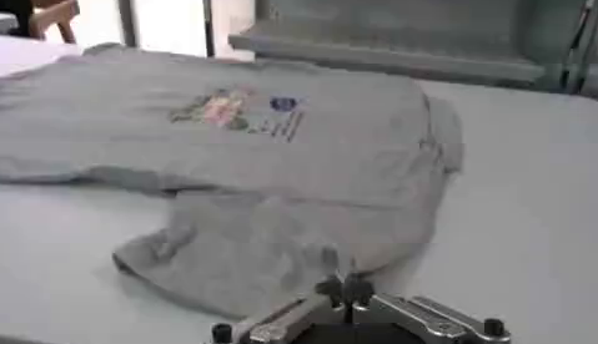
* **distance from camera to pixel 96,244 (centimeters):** 27.2
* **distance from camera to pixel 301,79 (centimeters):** 64.4
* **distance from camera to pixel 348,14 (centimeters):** 150.6
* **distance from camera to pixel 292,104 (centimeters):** 53.9
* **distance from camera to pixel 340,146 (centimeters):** 42.3
